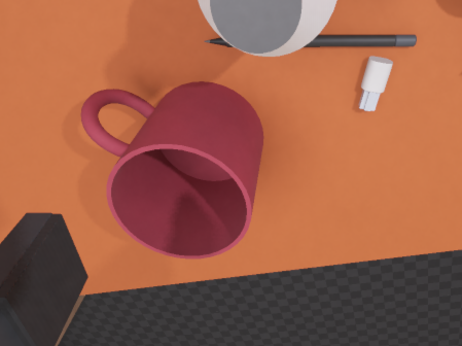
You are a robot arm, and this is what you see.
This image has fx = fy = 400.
the pen at pixel (350, 40) distance from fingertips - 8.7in
fingertip-to-plug at pixel (374, 81) lateral offset - right: 2.7in
required lateral move for the mug at pixel (179, 182) - left
remaining stroke from fingertips to the plug at pixel (374, 81) - 8.2in
gripper approach distance the mug at pixel (179, 182) - 8.3in
point (405, 119) sideways distance from gripper - right: 4.0in
